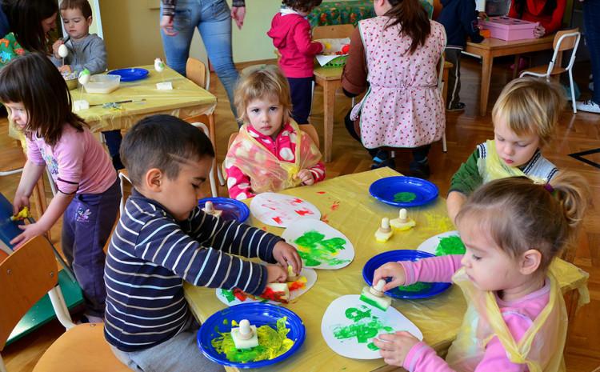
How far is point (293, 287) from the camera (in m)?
1.357
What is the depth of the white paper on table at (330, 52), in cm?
424.4
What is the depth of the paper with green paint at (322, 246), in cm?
156.8
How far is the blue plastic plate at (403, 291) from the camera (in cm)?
142.1
